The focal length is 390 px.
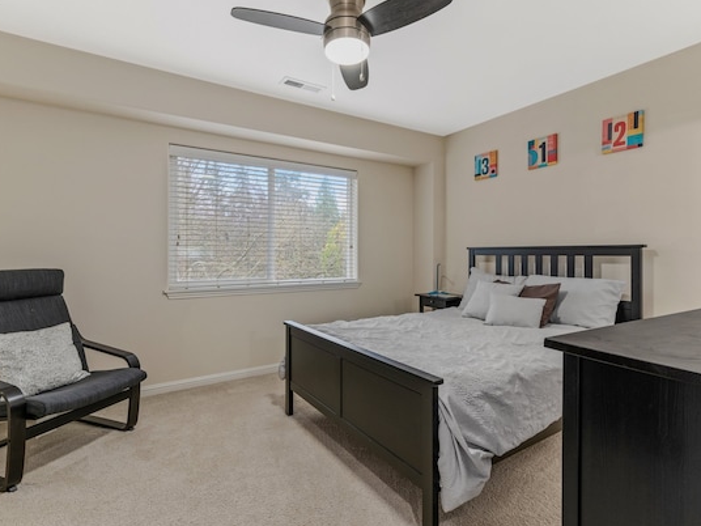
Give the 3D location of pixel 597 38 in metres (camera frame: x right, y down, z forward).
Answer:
(1.66, -1.51, 2.60)

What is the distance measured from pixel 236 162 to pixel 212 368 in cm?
197

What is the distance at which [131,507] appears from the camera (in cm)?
191

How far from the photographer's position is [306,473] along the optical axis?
2179 millimetres

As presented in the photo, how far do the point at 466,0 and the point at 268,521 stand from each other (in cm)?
291

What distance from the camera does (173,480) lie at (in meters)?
2.12

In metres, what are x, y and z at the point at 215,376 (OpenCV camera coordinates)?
(-1.27, 1.07, 3.69)

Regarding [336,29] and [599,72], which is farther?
[599,72]

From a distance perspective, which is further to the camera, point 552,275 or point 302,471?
point 552,275

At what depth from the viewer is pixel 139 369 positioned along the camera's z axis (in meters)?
2.71

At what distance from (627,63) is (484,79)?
1.05m

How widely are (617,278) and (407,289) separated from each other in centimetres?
235

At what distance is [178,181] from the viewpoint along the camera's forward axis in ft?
11.6

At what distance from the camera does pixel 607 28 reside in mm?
2477

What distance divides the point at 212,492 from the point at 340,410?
79 cm

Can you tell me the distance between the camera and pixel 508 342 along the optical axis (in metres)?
2.54

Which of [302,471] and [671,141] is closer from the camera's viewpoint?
[302,471]

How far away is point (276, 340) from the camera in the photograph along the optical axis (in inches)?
159

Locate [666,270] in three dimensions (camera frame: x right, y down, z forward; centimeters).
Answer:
(237, 5, 287)

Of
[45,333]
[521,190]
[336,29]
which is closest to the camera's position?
[336,29]

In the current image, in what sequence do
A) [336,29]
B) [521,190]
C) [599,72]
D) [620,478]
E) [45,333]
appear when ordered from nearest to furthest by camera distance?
[620,478] → [336,29] → [45,333] → [599,72] → [521,190]

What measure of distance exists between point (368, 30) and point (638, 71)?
7.90 ft

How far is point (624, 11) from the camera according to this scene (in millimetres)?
2303
